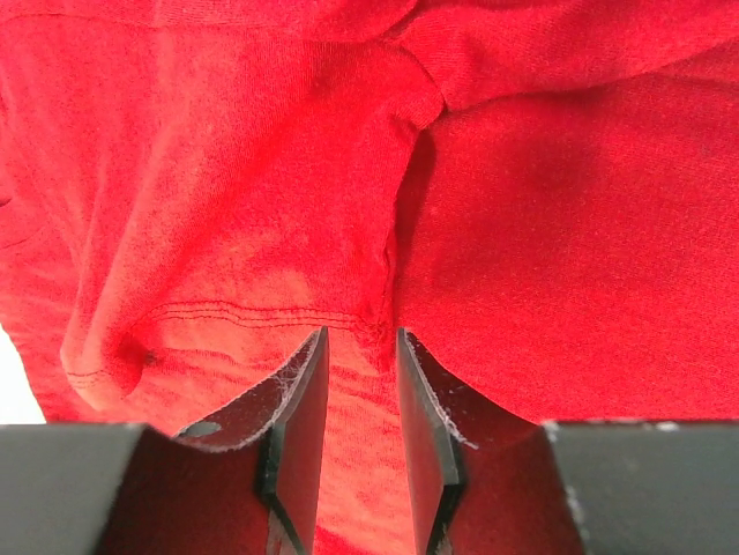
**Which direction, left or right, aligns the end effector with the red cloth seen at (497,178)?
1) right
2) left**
1

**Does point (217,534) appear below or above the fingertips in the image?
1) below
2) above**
1

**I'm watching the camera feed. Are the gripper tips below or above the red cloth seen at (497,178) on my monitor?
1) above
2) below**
2

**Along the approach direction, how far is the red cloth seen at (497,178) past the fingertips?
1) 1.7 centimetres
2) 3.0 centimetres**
2

